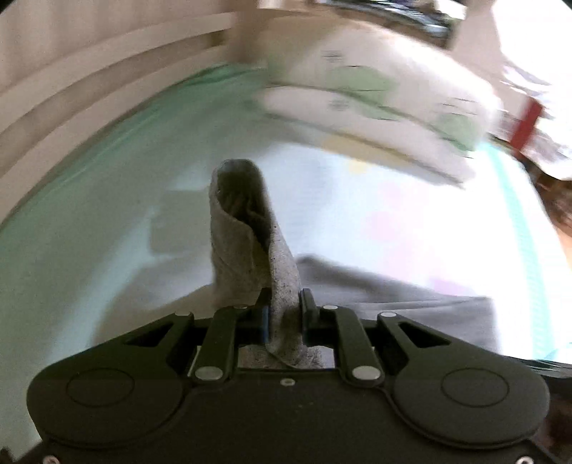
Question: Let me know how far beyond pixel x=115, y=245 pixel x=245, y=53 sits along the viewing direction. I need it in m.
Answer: 0.533

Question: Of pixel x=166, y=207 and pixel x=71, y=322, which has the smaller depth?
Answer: pixel x=71, y=322

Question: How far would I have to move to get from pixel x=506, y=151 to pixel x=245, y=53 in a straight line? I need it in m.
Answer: 1.245

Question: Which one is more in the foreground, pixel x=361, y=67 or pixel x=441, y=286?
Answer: pixel x=441, y=286

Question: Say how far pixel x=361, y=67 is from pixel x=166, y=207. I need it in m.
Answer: 0.523

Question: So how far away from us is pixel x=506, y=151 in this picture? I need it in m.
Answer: 0.889

